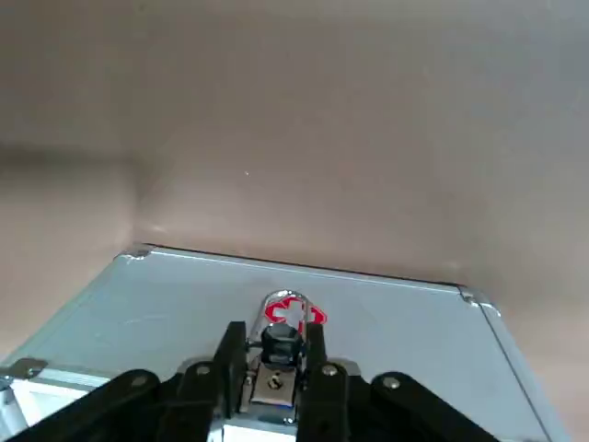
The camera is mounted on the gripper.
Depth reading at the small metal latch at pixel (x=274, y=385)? about 13.5 cm
